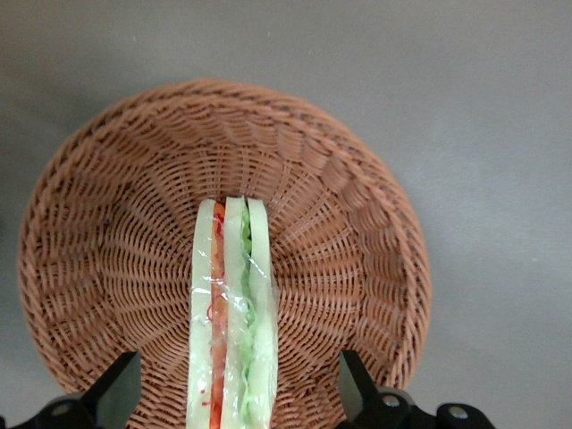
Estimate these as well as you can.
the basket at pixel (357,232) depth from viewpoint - 266 mm
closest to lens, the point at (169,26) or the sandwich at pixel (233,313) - The sandwich at pixel (233,313)
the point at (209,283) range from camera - 211 mm
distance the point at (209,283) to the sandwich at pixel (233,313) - 24 mm
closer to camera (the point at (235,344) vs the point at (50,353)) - The point at (235,344)
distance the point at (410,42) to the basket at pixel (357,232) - 144 mm
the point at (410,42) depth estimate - 250 mm
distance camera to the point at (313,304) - 278 mm
